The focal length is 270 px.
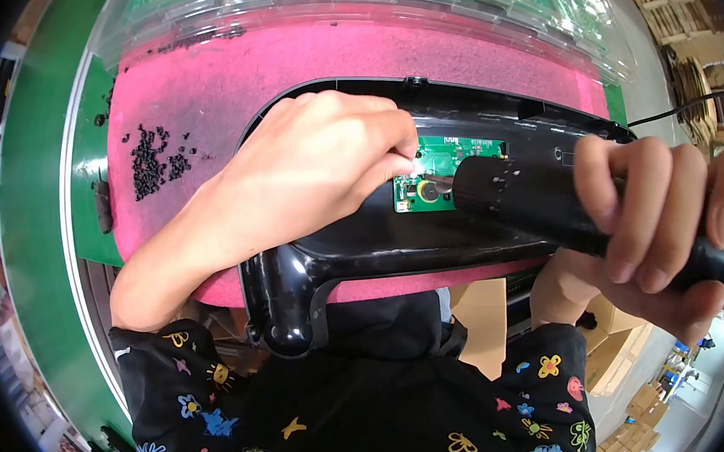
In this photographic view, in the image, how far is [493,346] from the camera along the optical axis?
0.516 metres

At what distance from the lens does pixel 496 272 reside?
234 mm

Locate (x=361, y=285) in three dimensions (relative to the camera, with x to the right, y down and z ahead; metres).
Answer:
(0.000, 0.051, 0.221)

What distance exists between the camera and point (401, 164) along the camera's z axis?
17.2 cm

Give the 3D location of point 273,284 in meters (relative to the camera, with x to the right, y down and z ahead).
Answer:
(-0.071, 0.048, 0.204)

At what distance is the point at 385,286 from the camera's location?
0.222 m

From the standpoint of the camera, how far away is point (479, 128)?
205 millimetres

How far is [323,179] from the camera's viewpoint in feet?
0.387

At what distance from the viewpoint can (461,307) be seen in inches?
22.37

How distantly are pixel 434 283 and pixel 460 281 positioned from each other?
2.7cm

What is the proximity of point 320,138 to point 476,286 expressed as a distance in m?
0.537

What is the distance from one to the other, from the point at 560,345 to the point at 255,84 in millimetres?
399

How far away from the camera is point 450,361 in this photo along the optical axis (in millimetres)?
330

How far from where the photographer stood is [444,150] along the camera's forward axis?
20.3 cm

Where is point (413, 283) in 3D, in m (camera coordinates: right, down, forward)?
(0.044, 0.050, 0.225)
